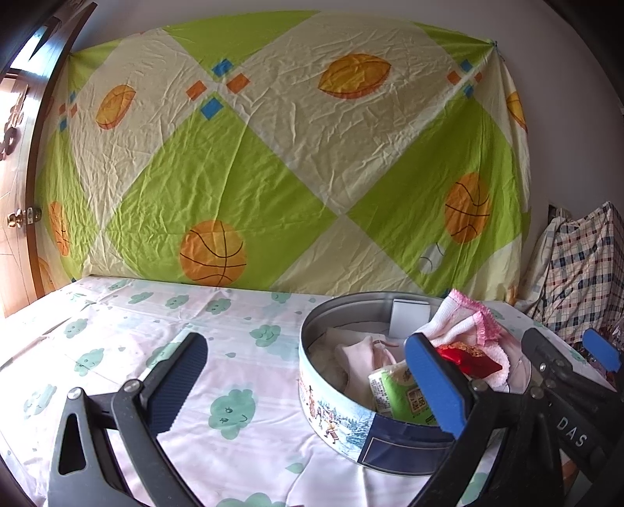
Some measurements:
Judging from the image, how far is the big wrinkled sheet at (x=273, y=164) from the worktop at (x=242, y=343)?
(a) 30.5 centimetres
(b) 12.0 centimetres
(c) 48.7 centimetres
(d) 19.1 centimetres

(a)

How distant is the spot at (x=334, y=72) from the spot at (x=408, y=133)?
(a) 18.9 centimetres
(b) 27.9 centimetres
(c) 41.2 centimetres
(d) 12.8 centimetres

(a)

Where along the depth axis is the big wrinkled sheet at (x=273, y=164), counting from the camera?
(a) 39.9 centimetres
(b) 87.5 centimetres

(a)

distance from camera to the worktop at (x=242, y=343)?
(a) 31.5 centimetres
(b) 21.7 centimetres
(c) 66.2 centimetres
(d) 45.7 centimetres

(a)

Which is nearest the camera out of the spot at (x=451, y=390) and the spot at (x=334, y=72)?
(a) the spot at (x=451, y=390)
(b) the spot at (x=334, y=72)

(a)

